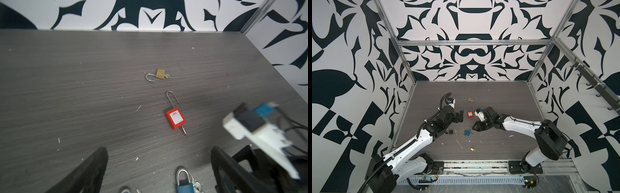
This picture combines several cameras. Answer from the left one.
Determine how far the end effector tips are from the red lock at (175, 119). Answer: approximately 7.9 inches
